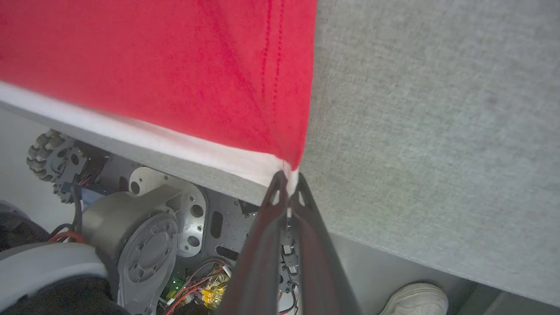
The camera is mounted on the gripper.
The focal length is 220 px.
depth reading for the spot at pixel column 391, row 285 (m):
0.473
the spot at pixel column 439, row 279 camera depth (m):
0.446
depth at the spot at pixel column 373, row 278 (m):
0.473
